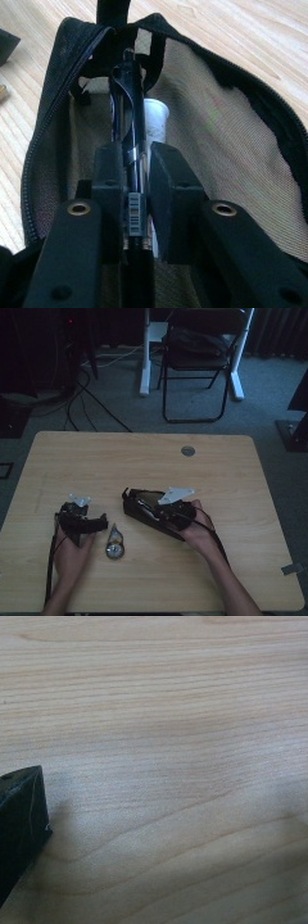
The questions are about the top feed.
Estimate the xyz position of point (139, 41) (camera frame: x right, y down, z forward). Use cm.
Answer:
(-0.9, -6.7, 16.7)

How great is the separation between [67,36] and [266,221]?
14.9 cm

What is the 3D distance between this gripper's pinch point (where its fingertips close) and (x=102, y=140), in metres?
0.069

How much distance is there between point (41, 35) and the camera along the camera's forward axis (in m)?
0.216

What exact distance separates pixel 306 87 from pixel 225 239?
0.699ft

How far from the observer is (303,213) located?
0.099 metres

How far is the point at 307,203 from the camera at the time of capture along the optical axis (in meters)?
0.097

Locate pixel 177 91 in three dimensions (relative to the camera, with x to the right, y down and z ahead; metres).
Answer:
(0.017, -0.046, 0.211)

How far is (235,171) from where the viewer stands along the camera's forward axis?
0.186 meters

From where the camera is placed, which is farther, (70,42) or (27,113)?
(27,113)

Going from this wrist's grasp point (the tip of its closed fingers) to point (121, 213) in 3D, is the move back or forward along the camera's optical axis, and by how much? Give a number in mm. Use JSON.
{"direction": "back", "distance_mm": 34}

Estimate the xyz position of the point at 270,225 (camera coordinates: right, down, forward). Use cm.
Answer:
(6.5, 4.1, 17.2)

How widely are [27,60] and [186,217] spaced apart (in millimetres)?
183

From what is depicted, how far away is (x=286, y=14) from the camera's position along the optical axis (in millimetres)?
287

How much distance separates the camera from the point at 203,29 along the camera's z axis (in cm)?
25.4

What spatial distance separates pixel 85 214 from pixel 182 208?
26 mm

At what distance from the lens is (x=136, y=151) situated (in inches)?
4.32

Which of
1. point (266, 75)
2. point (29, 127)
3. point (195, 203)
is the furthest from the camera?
point (266, 75)

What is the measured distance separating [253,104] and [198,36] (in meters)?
0.155

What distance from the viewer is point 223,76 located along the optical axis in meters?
0.126

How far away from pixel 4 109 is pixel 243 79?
14.7 centimetres

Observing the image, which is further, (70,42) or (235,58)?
(235,58)

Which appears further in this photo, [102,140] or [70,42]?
[102,140]

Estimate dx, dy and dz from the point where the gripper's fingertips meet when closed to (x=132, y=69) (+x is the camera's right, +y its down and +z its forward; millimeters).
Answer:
(0, -47, 23)

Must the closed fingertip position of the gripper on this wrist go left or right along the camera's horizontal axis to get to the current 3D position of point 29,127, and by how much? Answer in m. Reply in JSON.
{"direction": "left", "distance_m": 0.070}

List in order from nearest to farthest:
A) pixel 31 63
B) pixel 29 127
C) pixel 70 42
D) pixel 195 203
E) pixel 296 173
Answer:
pixel 195 203 → pixel 296 173 → pixel 70 42 → pixel 29 127 → pixel 31 63

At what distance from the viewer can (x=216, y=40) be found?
0.820ft
